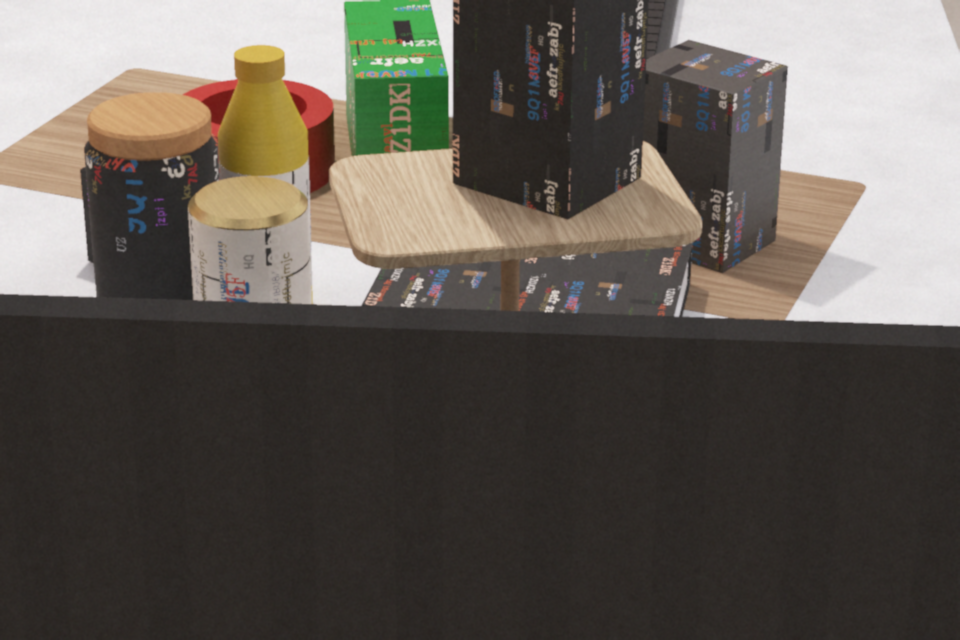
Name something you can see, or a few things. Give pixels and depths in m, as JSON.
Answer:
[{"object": "jar", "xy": [146, 191], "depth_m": 1.245}]

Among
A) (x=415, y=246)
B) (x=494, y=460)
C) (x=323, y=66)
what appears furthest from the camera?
(x=323, y=66)

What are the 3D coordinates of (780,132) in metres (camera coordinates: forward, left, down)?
(1.417, -0.193, -0.120)

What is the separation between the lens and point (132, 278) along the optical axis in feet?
4.172

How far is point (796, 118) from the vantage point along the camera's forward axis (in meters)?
1.649

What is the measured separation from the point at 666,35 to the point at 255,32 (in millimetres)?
335

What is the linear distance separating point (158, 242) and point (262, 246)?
91 mm

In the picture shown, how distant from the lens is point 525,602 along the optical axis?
3.278ft

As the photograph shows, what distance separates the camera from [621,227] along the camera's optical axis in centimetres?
110.1

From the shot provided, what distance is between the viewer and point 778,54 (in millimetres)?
1770

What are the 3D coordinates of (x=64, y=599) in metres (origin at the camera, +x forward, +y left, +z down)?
(1.015, 0.191, 0.128)

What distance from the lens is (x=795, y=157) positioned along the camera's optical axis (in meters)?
1.583

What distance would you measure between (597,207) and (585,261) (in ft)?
0.782

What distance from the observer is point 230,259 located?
3.939 ft

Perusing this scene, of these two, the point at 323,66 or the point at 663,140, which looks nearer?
the point at 663,140

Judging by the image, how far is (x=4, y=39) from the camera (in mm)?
1791

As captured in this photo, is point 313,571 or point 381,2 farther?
point 381,2

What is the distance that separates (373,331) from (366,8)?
2.259 feet
